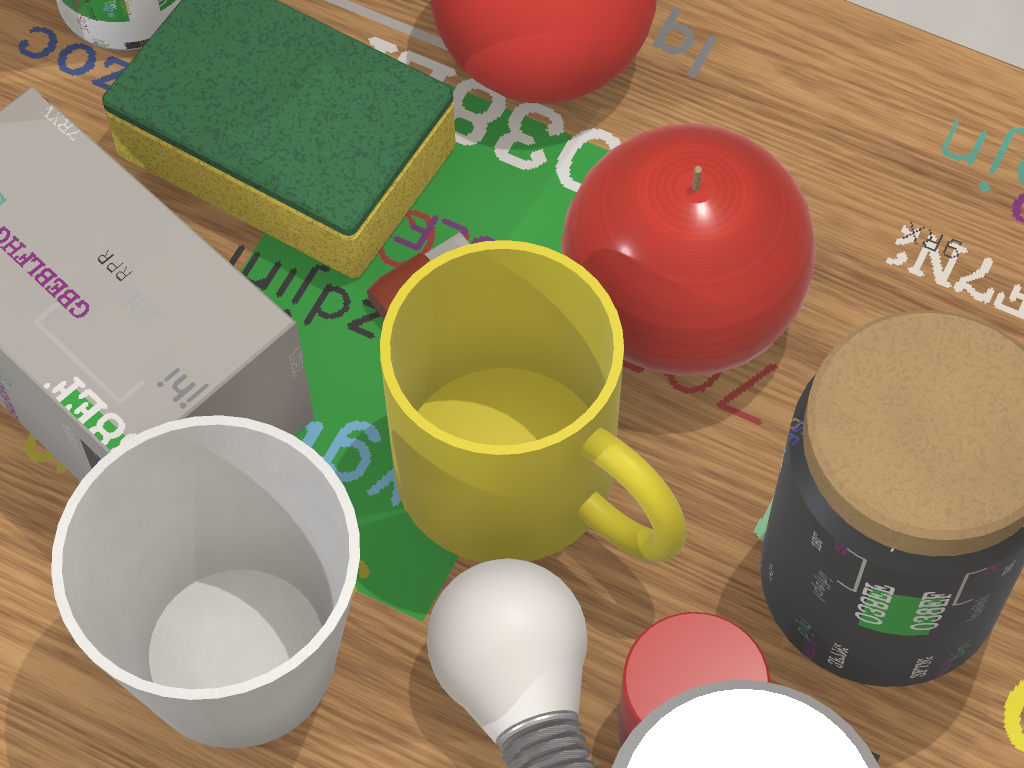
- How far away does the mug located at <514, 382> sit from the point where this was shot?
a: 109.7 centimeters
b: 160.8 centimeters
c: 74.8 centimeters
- c
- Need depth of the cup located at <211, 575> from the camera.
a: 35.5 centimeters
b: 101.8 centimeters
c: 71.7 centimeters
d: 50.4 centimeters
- c
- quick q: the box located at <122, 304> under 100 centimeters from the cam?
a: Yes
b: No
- a
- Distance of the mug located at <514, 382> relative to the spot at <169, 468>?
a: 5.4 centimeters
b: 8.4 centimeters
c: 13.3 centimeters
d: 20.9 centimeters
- c
